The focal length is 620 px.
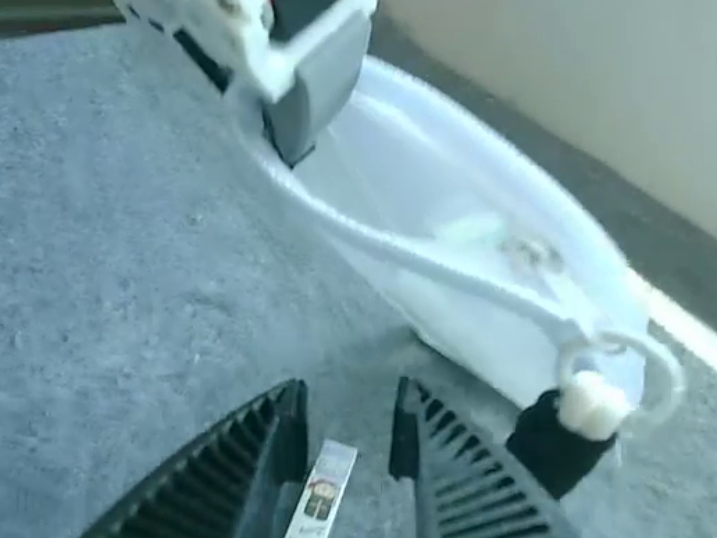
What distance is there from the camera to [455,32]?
0.62m

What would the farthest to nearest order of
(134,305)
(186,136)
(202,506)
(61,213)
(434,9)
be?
(434,9)
(186,136)
(61,213)
(134,305)
(202,506)

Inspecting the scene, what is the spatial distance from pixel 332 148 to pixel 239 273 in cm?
16.6

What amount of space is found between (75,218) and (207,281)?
0.319ft

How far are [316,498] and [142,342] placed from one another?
0.418 feet

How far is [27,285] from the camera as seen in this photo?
337 mm

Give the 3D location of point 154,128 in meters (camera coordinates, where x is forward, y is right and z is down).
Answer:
(0.472, -0.153, -0.105)

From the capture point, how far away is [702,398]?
0.34 meters

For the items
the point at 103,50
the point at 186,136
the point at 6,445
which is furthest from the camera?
the point at 103,50

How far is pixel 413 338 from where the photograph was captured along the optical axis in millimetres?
347

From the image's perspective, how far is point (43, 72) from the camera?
50.9 centimetres

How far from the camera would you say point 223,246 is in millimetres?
383

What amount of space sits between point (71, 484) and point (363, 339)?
0.16 metres

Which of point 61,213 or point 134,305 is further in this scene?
point 61,213

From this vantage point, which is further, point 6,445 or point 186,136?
point 186,136

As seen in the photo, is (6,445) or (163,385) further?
(163,385)

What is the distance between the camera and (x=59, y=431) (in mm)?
276

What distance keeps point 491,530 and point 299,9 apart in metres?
0.12

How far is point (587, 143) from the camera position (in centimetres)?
53.6

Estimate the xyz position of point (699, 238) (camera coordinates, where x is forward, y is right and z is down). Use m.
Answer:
(0.463, 0.250, -0.022)

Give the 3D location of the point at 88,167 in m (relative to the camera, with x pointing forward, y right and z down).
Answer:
(0.423, -0.182, -0.068)

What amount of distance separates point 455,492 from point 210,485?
0.121 ft

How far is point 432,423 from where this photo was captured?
112 millimetres
